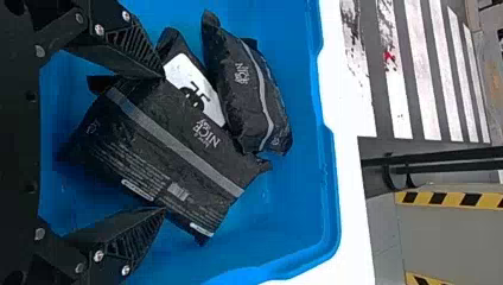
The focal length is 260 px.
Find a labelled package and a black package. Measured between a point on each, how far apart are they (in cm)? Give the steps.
Labelled package: at (148, 144), depth ≈ 17.4 cm
Black package: at (241, 78), depth ≈ 21.8 cm
Difference in the image plane ≈ 8.1 cm
Depth difference = 21.8 − 17.4 = 4.4 cm
Straight-line distance = √(difference in the image plane² + depth difference²) = √(8.1² + 4.4²) = 9.2 cm
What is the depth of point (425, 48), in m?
3.08
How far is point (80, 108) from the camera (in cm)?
18.7
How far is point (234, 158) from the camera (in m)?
0.21
